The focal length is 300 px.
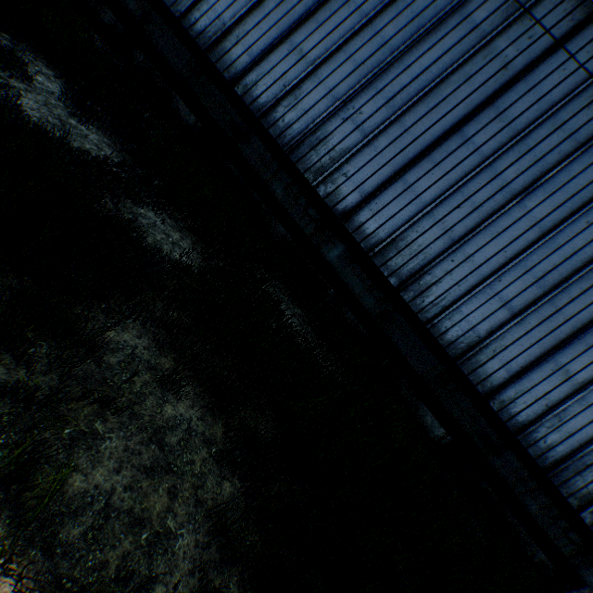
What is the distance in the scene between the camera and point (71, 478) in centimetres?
216

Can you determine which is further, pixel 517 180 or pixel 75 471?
pixel 517 180

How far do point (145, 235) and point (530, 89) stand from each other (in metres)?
11.6

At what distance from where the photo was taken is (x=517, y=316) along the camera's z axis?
29.8ft

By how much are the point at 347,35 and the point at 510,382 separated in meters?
11.9

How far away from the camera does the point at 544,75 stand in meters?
8.91

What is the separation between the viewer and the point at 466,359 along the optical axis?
30.5 feet

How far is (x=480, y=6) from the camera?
902 centimetres

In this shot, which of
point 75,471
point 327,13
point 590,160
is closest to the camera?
point 75,471

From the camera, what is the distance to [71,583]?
1.84 m

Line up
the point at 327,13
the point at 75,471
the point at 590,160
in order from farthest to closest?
the point at 327,13 > the point at 590,160 > the point at 75,471

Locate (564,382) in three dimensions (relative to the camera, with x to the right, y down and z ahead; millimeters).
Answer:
(8185, 2615, 9047)

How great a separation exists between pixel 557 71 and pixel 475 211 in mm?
4686

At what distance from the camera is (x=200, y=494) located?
2814 mm

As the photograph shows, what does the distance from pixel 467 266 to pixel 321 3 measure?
9.50 meters

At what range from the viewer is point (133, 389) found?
2.96 meters

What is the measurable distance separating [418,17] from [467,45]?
177cm

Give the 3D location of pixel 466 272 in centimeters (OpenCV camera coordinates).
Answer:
(530, -74, 924)

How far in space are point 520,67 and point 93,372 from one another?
43.0 feet

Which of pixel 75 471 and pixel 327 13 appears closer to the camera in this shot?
pixel 75 471

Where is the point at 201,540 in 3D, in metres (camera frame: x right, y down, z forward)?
(-0.82, 2.11, 2.57)

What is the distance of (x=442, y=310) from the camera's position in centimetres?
934

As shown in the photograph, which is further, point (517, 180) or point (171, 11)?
point (171, 11)
